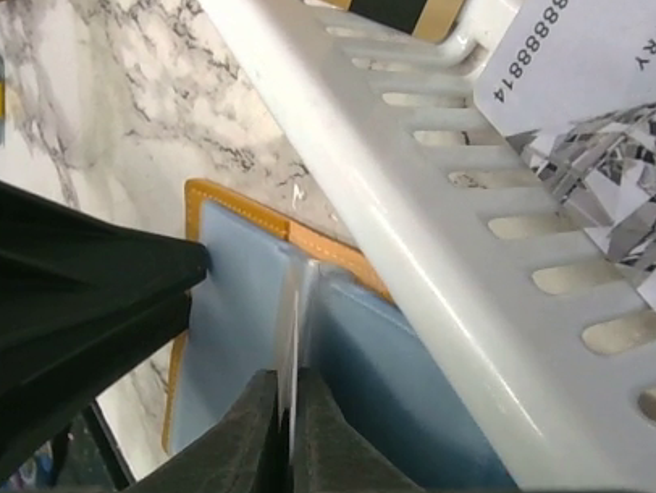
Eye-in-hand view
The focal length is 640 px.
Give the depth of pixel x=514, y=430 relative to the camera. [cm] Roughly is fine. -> 7
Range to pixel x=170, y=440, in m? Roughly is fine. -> 0.23
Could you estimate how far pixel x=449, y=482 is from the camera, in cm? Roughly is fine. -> 12
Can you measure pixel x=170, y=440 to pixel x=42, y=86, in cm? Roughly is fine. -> 23
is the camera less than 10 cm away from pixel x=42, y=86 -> No.
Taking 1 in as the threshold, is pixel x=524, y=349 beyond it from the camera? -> Yes.
